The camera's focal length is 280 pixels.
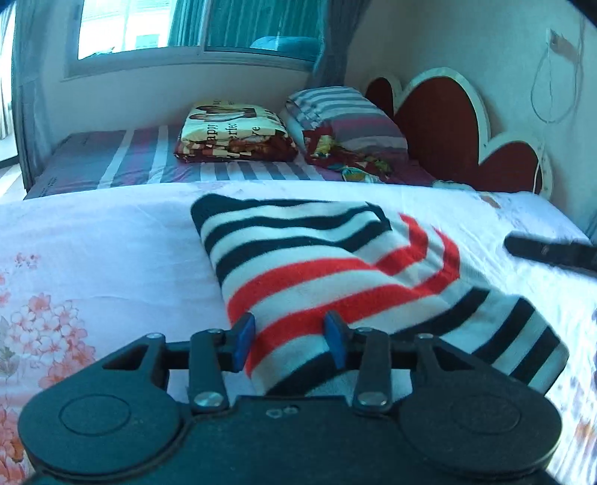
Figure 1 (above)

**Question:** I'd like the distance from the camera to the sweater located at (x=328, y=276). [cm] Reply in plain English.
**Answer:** About 17.4 cm.

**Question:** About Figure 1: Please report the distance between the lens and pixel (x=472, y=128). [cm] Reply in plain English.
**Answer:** That's 101.4 cm.

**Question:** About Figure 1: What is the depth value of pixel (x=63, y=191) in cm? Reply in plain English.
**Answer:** It's 74.1 cm away.

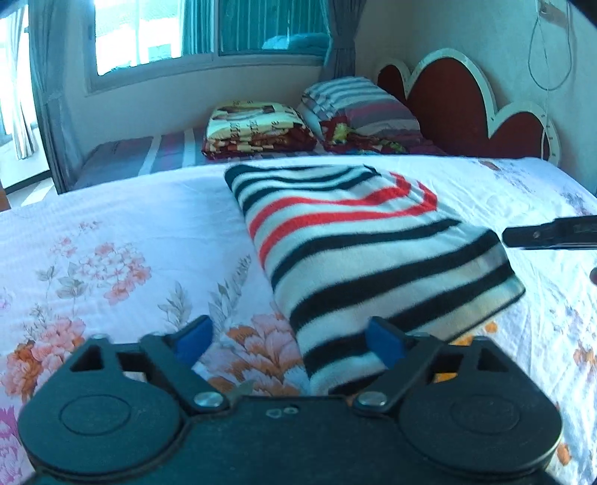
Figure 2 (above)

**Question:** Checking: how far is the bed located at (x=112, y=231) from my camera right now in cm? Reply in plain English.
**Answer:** Estimated at 27.7 cm.

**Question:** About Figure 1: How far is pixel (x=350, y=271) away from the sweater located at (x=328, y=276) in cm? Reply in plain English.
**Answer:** Roughly 1.8 cm.

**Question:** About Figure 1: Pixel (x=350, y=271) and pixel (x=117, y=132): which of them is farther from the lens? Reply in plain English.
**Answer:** pixel (x=117, y=132)

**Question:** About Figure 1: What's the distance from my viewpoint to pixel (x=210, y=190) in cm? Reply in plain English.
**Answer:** Its depth is about 32.7 cm.

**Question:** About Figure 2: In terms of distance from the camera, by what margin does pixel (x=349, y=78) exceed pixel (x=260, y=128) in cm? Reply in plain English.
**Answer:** Approximately 31.4 cm.

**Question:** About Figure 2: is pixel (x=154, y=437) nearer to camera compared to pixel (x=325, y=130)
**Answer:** yes

